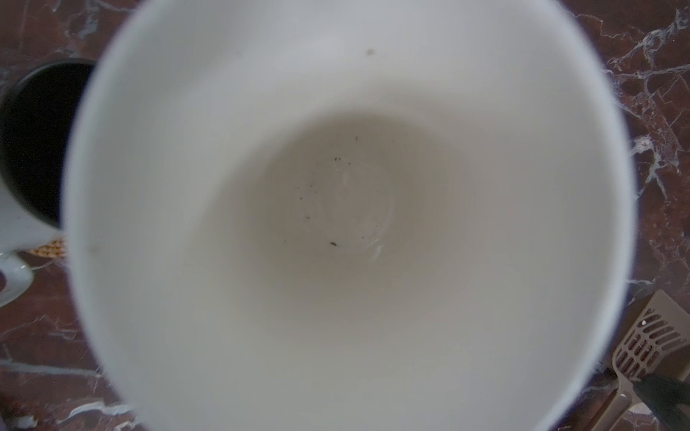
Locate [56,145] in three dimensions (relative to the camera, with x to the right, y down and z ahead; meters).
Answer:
(-0.181, -0.041, 0.153)

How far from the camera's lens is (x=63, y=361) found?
0.240 meters

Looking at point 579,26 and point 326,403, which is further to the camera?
point 579,26

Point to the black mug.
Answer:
(37, 142)

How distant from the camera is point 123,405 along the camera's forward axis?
24.6cm

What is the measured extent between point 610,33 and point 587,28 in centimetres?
2.9

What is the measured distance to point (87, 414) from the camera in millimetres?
244

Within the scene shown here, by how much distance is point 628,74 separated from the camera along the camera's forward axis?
0.278 m

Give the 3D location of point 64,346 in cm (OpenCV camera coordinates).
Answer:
(-27.7, 12.1, 23.9)

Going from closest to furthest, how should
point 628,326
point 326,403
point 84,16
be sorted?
point 326,403
point 84,16
point 628,326

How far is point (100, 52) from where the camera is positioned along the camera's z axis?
9.15 inches

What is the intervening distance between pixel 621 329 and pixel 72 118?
53.2 centimetres

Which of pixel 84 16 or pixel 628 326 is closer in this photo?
pixel 84 16

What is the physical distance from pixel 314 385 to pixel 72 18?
37.2 cm

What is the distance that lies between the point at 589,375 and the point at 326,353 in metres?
0.399

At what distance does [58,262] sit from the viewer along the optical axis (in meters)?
0.236

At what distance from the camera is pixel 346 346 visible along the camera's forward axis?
6.4cm

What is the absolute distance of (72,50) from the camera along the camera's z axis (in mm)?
231
